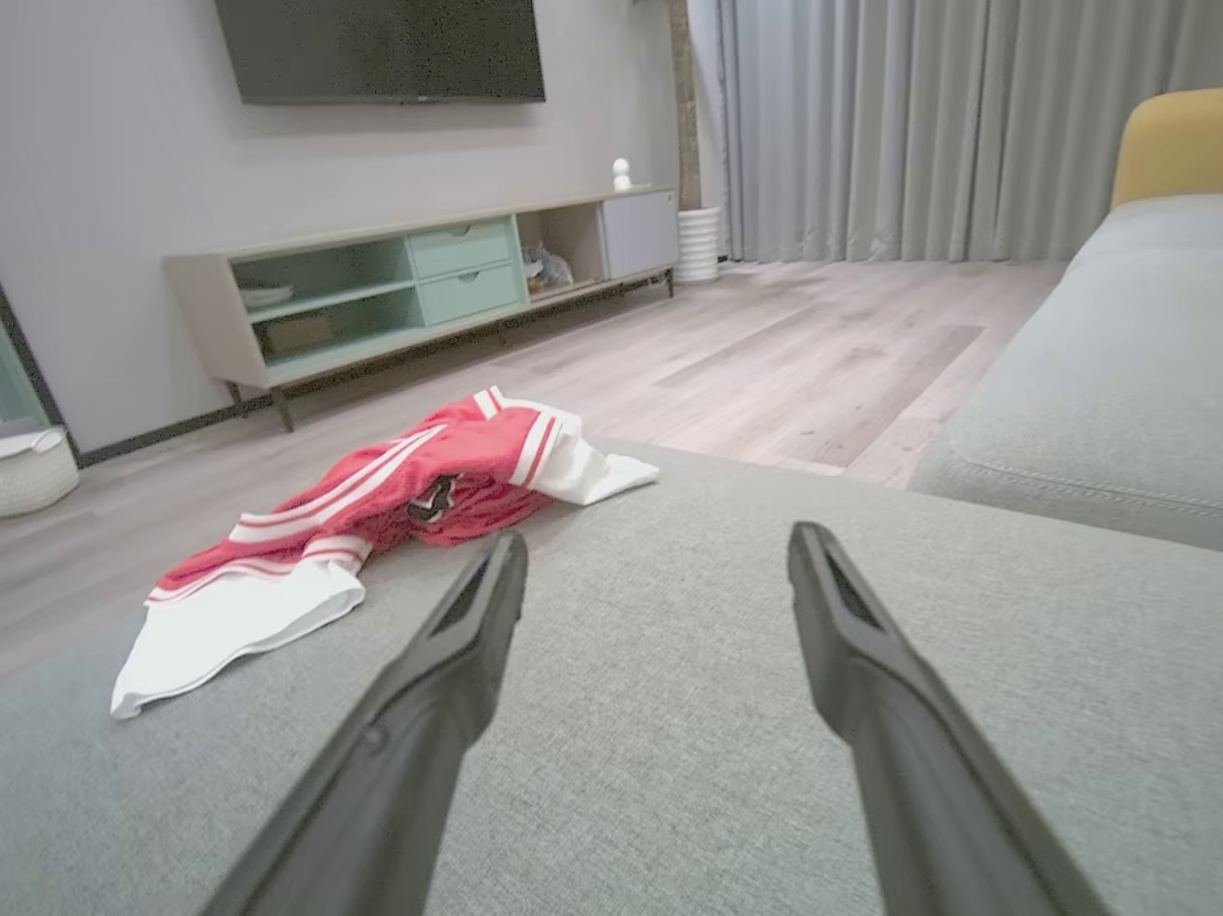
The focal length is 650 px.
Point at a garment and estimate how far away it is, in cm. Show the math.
Position in the image: (497, 459)
Opposite edges: (142, 628), (581, 429)
Size in pixels = sqrt((581 - 142)**2 + (628 - 429)**2) = 482 px
Physical size ~ 29.1 cm
Depth = focal length * physical size / size in pixels = 650 * 29.1 / 482 = 39.2 cm
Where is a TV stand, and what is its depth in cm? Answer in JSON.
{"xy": [410, 285], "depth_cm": 210.1}
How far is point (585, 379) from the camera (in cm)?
207.2
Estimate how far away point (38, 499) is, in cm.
157.9
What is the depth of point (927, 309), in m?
2.436
